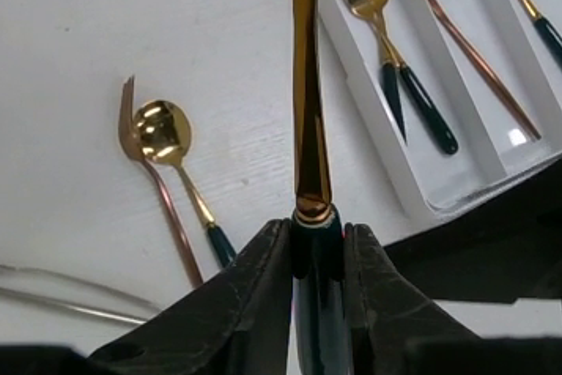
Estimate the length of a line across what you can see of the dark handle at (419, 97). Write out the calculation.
True span ≈ 8.4 cm
Opposite edges: (400, 67), (454, 152)
Span in pixels = sqrt((454 - 400)^2 + (152 - 67)^2) = 101 px
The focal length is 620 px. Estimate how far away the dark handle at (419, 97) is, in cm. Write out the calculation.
Distance = focal length * true span / span in pixels = 620 * 8.4 / 101 = 51.6 cm
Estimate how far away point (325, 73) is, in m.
0.51
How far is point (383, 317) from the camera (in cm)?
8.6
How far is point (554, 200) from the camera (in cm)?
15.6
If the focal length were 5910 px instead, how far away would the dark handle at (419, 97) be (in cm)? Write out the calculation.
Distance = focal length * true span / span in pixels = 5910 * 8.4 / 101 = 491.5 cm
